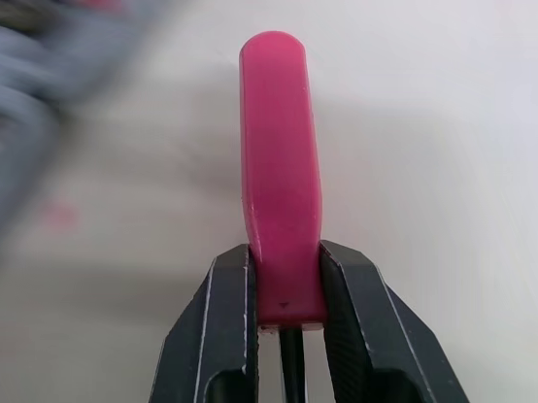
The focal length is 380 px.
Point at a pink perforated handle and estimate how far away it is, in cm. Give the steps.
Pixel: (281, 196)
Edge pixels: (241, 181), (319, 177)
Apparent span = √((319 − 241)² + (181 − 177)²) = 78 px
True span ≈ 1.9 cm
Depth = focal length × true span ÷ apparent span = 380 × 1.9 ÷ 78 = 9.3 cm
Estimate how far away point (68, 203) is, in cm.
12.4
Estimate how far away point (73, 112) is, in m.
0.131
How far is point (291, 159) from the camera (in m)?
0.095
